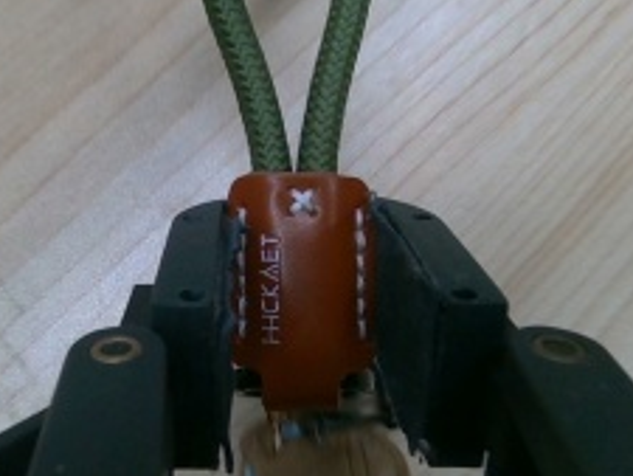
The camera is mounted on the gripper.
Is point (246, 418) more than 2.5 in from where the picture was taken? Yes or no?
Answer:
Yes.
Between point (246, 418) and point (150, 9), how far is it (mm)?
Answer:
98
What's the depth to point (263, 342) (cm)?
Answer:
8.9
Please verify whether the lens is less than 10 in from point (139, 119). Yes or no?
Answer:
Yes.
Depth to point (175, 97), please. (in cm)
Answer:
14.2
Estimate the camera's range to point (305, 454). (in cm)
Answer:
11.9
